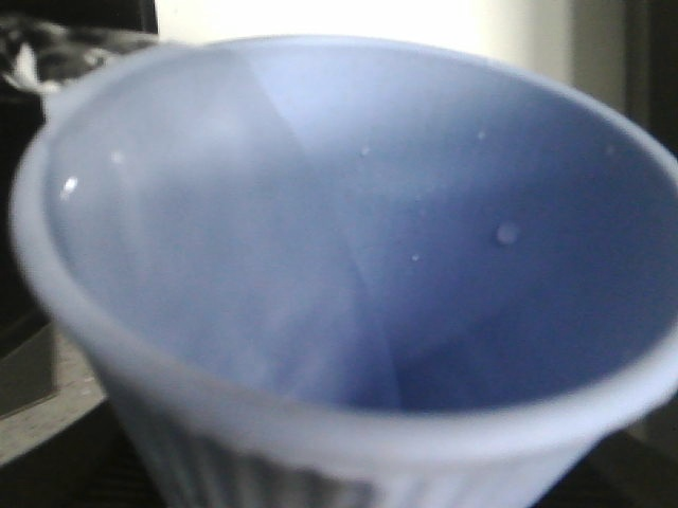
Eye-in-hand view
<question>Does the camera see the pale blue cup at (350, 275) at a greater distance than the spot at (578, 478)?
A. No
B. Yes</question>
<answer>B</answer>
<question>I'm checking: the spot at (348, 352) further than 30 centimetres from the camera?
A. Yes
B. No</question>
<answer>B</answer>
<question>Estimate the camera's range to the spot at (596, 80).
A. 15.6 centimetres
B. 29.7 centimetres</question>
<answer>B</answer>
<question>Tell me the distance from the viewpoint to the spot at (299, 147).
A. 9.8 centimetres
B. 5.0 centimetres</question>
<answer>A</answer>
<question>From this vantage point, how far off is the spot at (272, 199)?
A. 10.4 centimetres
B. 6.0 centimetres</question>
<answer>A</answer>
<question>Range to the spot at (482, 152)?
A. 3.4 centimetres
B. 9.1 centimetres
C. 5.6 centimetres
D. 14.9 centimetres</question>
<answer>B</answer>
